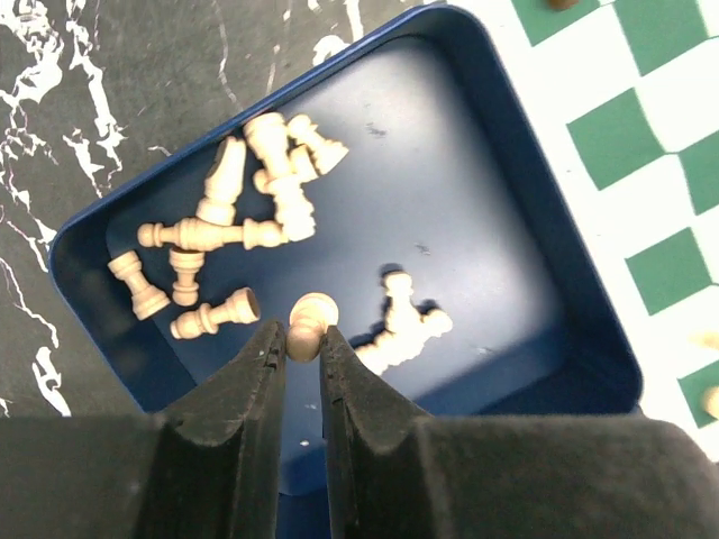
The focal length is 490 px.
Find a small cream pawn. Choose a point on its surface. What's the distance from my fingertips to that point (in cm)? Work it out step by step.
Where the fingertips would meet: at (301, 332), depth ≈ 14.9 cm
Small cream pawn: at (151, 298), depth ≈ 22.7 cm
Forward = object depth − fingertip depth = 22.7 − 14.9 = 7.8 cm
Right of the fingertips ≈ -7.1 cm
Down from the fingertips ≈ -0.7 cm
Distance = √(forward² + right² + down²) = √(7.8² + (-7.1)² + (-0.7)²) = 10.6 cm
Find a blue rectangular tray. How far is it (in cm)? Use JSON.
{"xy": [438, 201], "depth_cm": 23.0}
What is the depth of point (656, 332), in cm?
24.6
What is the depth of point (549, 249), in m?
0.222
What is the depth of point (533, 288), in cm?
23.9
